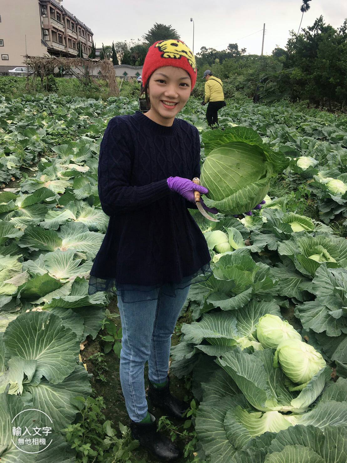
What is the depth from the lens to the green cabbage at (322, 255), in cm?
326.8
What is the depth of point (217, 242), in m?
3.68
